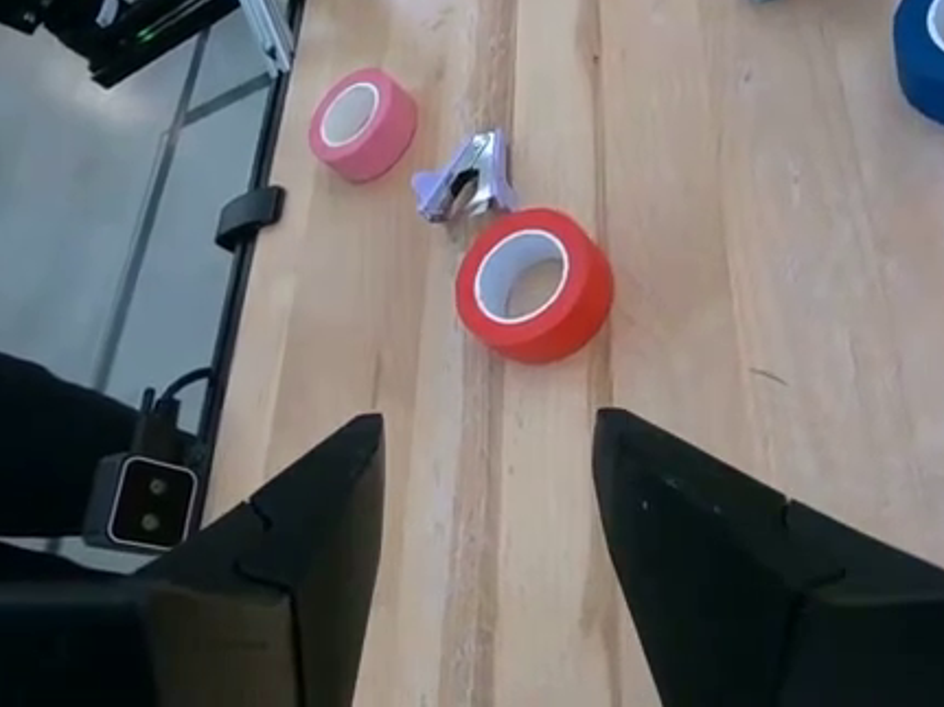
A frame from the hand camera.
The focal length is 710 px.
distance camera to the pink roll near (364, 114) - 40 centimeters
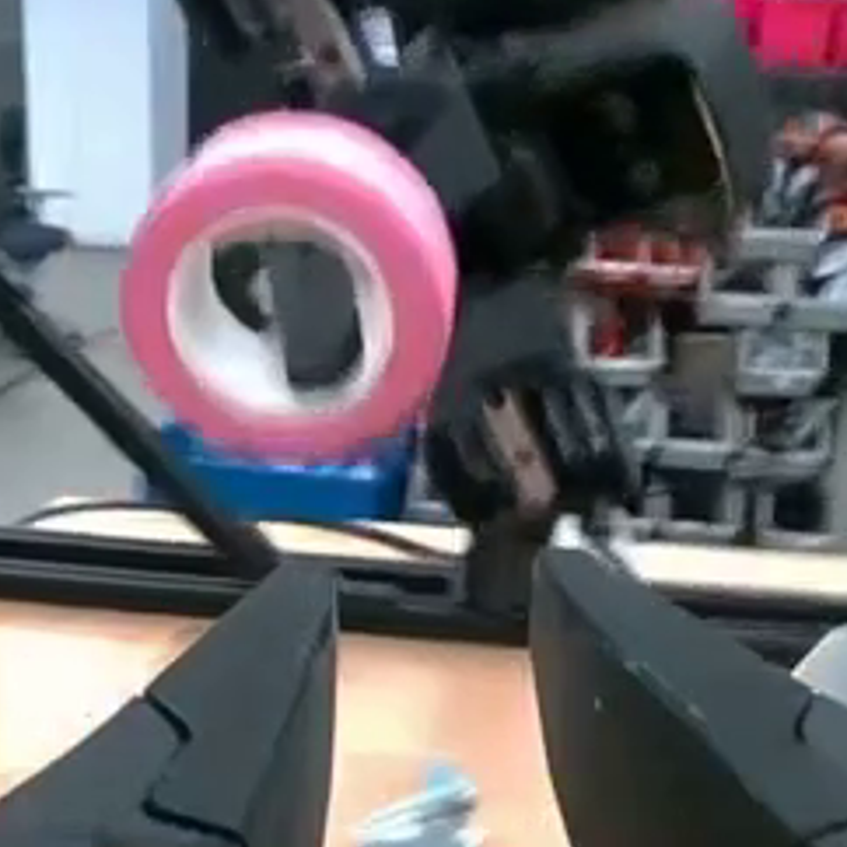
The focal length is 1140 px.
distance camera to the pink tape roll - 20 centimeters
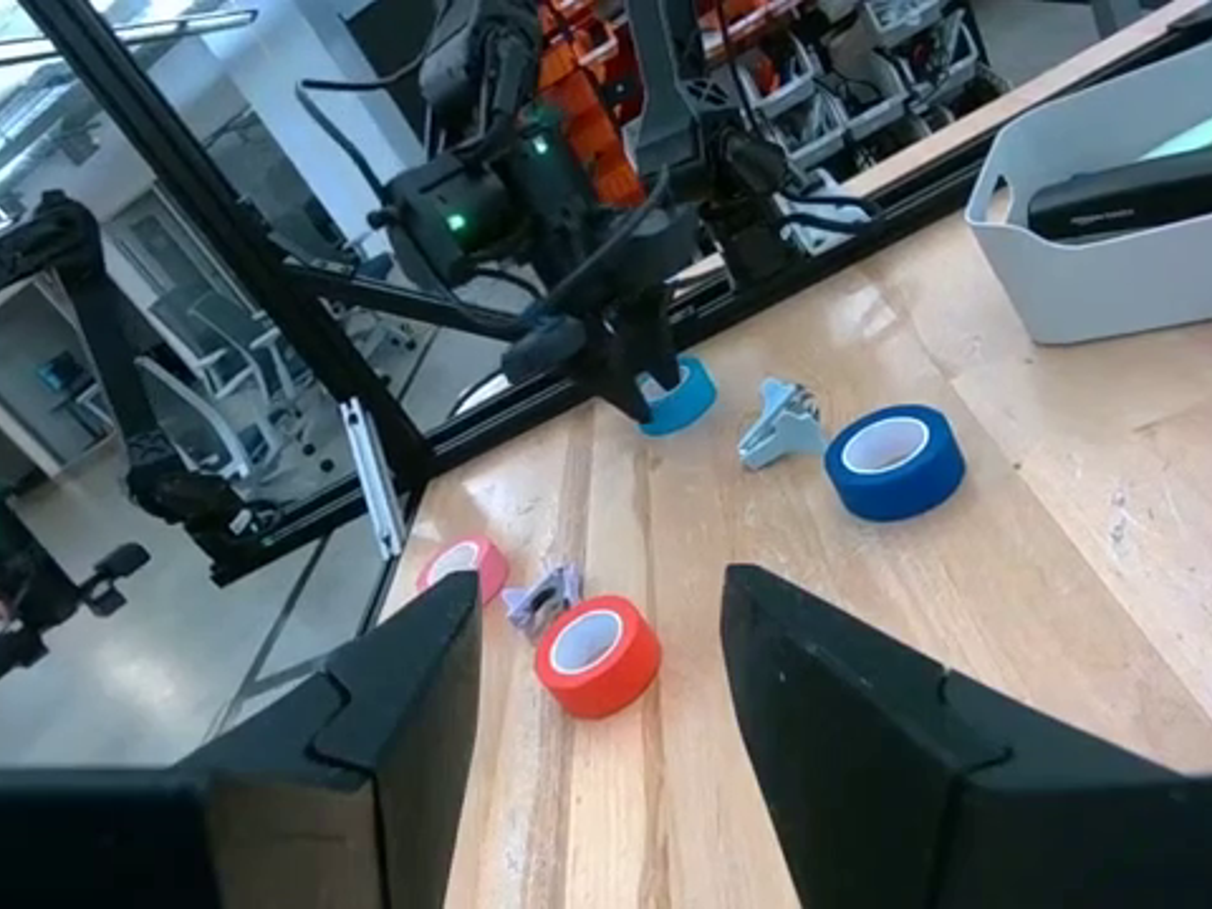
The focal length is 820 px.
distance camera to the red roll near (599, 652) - 42 centimeters
